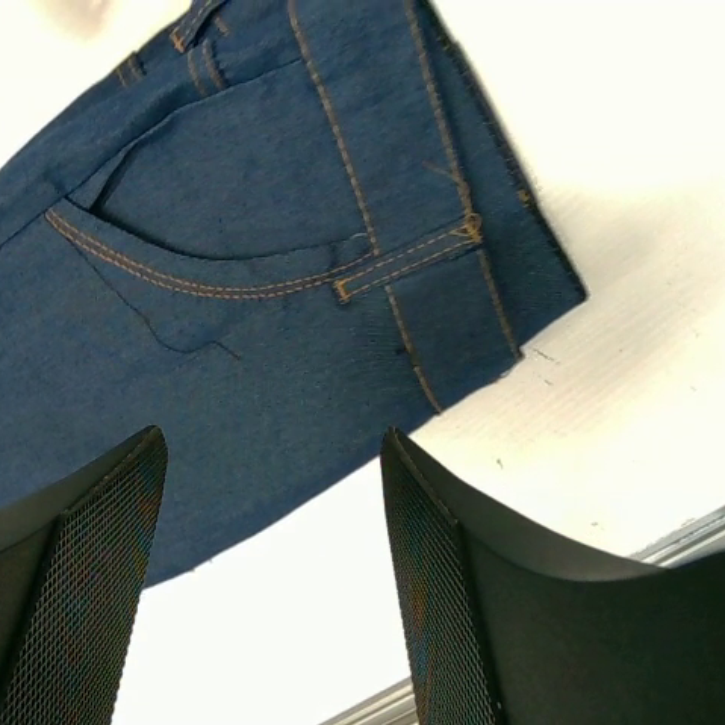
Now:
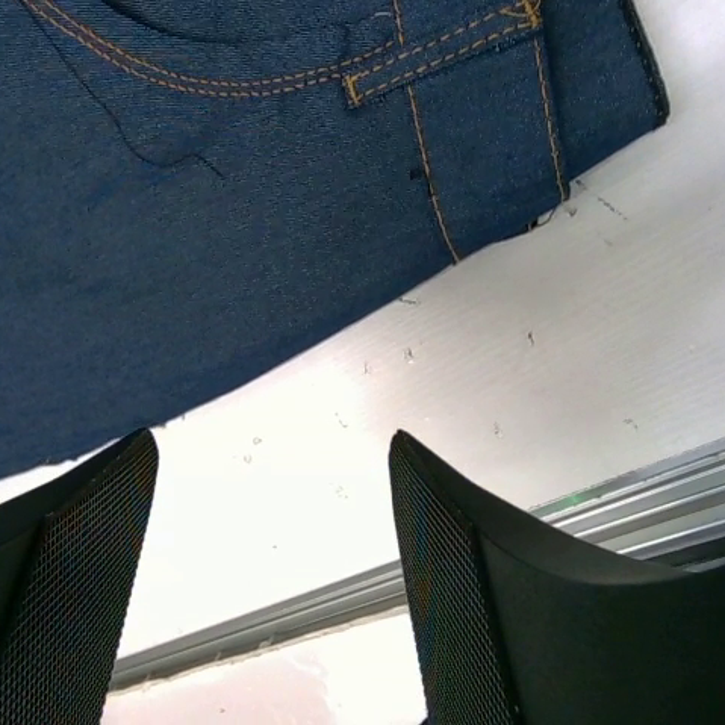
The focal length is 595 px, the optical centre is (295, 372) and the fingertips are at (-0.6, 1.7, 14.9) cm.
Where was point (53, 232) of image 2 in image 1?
[89, 409]
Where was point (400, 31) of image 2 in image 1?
[375, 246]
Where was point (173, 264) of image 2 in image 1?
[198, 430]
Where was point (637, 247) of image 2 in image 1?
[571, 383]
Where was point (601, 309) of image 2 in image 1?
[552, 434]
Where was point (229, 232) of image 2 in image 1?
[246, 401]
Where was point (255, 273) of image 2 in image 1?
[271, 434]
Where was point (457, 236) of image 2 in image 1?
[439, 396]
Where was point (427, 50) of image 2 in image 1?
[398, 260]
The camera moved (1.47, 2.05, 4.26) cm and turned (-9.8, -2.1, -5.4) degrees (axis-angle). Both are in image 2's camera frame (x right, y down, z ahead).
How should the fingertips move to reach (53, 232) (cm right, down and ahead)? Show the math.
Same point in image 1: (89, 409)
Lens distortion: small
With the camera's turn undone = (89, 409) rotated by (9.8, 2.1, 5.4) degrees = (114, 289)
Disparity in x = 114 - 53 = 61 px
Pixels from centre = 114 - 295 = -181 px
Depth = (focal length * move right - pixels from centre * move ahead) / disparity = (595 * 1.47 - (-181) * 4.26) / 61 = (874.65 - (-771.06)) / 61 = 1645.71 / 61 = 27.0 cm
Right of the camera = (x - centre x) * depth / focal length = (53 - 295) * 27.0 / 595 = -11.0 cm
Down from the camera = (y - centre y) * depth / focal length = (232 - 372) * 27.0 / 595 = -6.4 cm
Offset = (right, down, depth) - fingertips = (-11.0, -6.4, 27.0) - (-0.6, 1.7, 14.9) = (-10.4, -8.1, 12.1) cm
Would the fingertips close on that exact spot? no
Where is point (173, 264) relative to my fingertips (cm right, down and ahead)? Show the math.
Same point in image 1: (198, 430)
Lens distortion: small
With the camera's turn undone = (198, 430) rotated by (9.8, 2.1, 5.4) degrees = (220, 320)
Disparity in y = 320 - 264 = 56 px
Pixels from centre = 320 - 372 = -52 px
Depth = (focal length * move down - pixels from centre * move ahead) / disparity = (595 * 2.05 - (-52) * 4.26) / 56 = (1219.75 - (-221.52)) / 56 = 1441.27 / 56 = 25.7 cm
Right of the camera = (x - centre x) * depth / focal length = (173 - 295) * 25.7 / 595 = -5.3 cm
Down from the camera = (y - centre y) * depth / focal length = (264 - 372) * 25.7 / 595 = -4.7 cm
Offset = (right, down, depth) - fingertips = (-5.3, -4.7, 25.7) - (-0.6, 1.7, 14.9) = (-4.7, -6.4, 10.8) cm
Would the fingertips close on that exact spot? no
